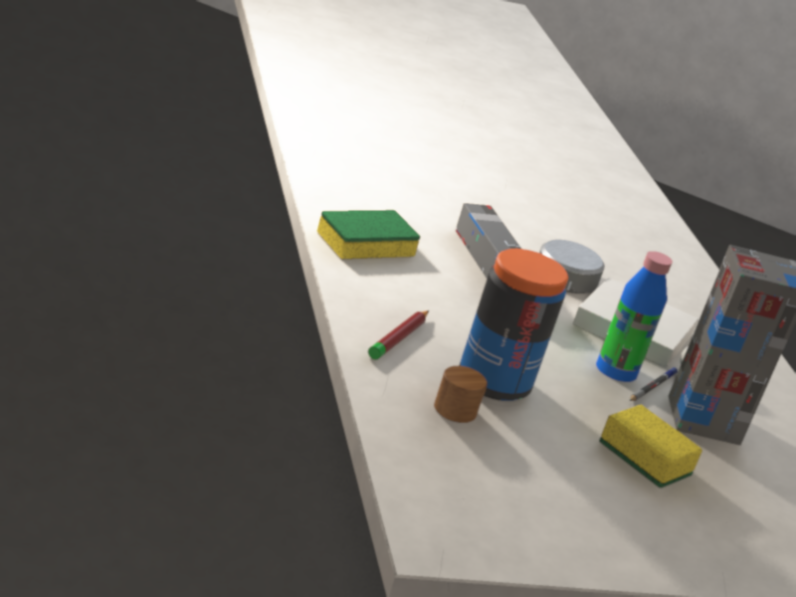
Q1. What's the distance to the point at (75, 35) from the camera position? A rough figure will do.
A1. The camera is 4.4 metres from the point at (75, 35).

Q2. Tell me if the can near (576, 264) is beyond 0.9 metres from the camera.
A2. yep

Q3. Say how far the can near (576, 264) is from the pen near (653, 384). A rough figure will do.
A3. 0.2 metres or so.

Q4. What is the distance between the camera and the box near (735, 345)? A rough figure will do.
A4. Around 1.6 metres.

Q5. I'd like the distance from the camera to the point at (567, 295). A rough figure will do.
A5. Around 1.8 metres.

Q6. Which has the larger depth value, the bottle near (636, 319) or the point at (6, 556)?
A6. That's the point at (6, 556).

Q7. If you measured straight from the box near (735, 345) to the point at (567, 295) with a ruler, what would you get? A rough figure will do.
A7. approx 0.3 metres

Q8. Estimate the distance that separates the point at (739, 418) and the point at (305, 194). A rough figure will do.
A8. Around 0.6 metres.

